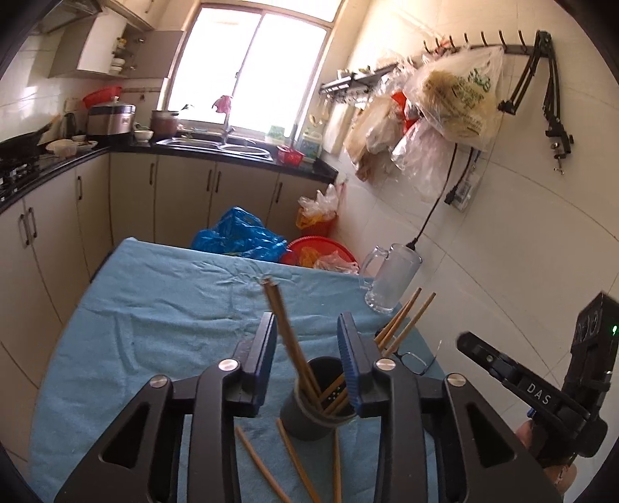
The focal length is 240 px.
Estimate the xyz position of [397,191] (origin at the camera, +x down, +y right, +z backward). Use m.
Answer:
(-0.256, 0.345, -0.844)

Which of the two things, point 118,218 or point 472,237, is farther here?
point 118,218

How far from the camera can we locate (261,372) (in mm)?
80

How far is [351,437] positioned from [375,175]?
0.99 metres

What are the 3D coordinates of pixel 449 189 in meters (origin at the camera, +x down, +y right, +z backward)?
(-0.203, 0.416, -0.592)

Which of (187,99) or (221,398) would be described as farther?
(187,99)

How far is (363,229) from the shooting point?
1.04 metres

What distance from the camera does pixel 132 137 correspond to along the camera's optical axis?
3.538 ft

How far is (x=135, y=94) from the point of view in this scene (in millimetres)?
1130

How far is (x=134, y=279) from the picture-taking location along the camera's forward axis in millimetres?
365

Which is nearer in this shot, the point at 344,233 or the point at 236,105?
the point at 344,233

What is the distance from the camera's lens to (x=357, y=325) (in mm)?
470

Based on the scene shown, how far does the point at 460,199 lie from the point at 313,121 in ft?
4.44

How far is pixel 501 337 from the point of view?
393mm

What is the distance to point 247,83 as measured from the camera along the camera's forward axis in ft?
4.72

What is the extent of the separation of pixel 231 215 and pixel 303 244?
311mm

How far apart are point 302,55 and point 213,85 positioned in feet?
2.44
